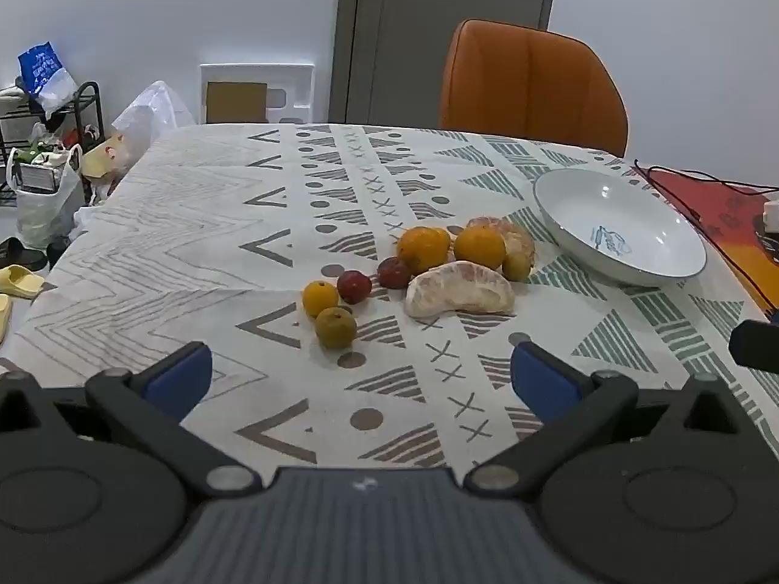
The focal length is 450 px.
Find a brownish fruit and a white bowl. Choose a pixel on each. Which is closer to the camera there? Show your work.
Brownish fruit: at (336, 327), depth ~ 28.5 cm
White bowl: at (613, 225), depth ~ 46.7 cm
Depths: 28.5 < 46.7
Answer: brownish fruit
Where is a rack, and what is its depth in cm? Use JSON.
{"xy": [1, 195], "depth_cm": 161.6}
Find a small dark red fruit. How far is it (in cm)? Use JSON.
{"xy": [393, 272], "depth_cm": 34.3}
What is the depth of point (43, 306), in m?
0.276
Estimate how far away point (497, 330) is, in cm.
31.9
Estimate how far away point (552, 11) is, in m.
1.632
